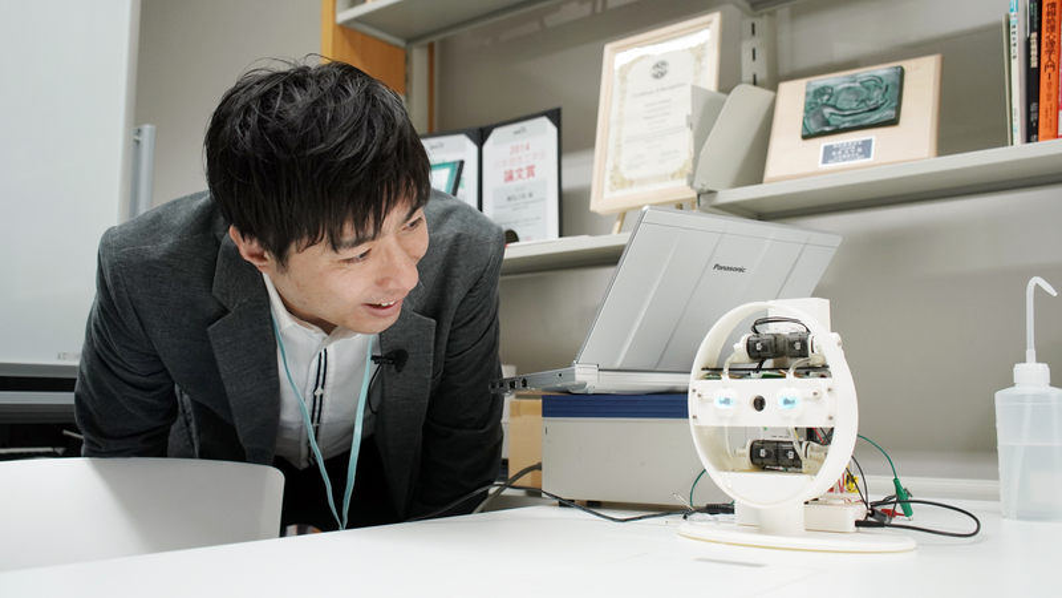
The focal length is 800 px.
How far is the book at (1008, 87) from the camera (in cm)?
123.8
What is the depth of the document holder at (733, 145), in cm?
145.5
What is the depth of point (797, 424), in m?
0.747
